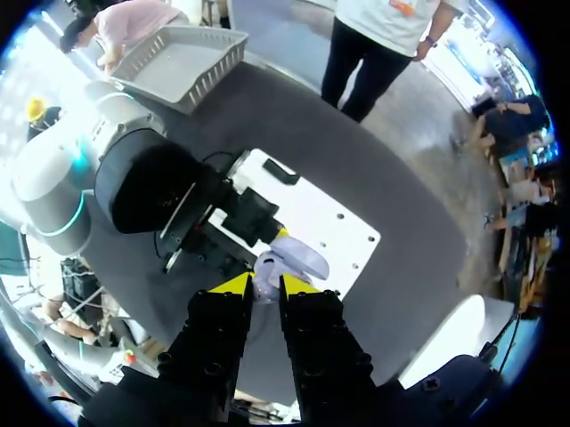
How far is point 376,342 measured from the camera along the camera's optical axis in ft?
1.001

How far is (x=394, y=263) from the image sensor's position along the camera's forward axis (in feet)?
1.058

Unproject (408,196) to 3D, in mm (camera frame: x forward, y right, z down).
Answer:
(335, 292, -25)

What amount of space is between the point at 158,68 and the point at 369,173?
2.003ft

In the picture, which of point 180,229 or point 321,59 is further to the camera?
point 321,59

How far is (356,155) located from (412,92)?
5.541 feet

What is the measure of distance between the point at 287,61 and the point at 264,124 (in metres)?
1.248

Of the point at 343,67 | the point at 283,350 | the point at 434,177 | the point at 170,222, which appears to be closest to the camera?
the point at 170,222

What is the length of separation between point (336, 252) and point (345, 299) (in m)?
0.102

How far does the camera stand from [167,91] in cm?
34.5

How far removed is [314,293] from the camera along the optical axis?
0.293 ft

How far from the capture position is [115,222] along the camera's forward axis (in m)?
0.081

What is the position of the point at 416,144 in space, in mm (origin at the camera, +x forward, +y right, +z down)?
(1095, 1104, -492)

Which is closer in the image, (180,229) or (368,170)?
(180,229)

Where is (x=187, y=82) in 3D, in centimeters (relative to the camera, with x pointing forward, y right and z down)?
(35.0, -21.1, -30.7)

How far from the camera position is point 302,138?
0.340 meters

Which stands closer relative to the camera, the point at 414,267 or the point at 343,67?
the point at 414,267

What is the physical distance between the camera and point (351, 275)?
0.312 metres

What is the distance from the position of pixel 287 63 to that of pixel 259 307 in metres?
1.526

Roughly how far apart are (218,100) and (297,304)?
0.402 meters

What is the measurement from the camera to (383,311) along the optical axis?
1.026ft

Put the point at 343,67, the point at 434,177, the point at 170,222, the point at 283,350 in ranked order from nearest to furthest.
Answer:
the point at 170,222
the point at 283,350
the point at 343,67
the point at 434,177

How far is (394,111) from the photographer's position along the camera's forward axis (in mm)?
1115
